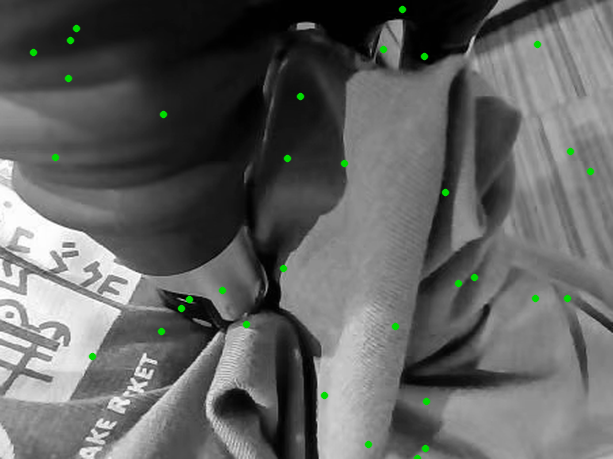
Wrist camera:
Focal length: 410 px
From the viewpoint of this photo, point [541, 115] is 76.6 cm away.
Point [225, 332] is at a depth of 9.1 cm.
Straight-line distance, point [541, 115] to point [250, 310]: 83.6 cm.
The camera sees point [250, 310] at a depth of 9.0 cm.
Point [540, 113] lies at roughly 77.0 cm from the camera.
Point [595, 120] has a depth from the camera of 70.4 cm.
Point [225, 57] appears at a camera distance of 5.0 cm.
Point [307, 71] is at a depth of 7.3 cm.
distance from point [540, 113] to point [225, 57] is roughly 86.2 cm
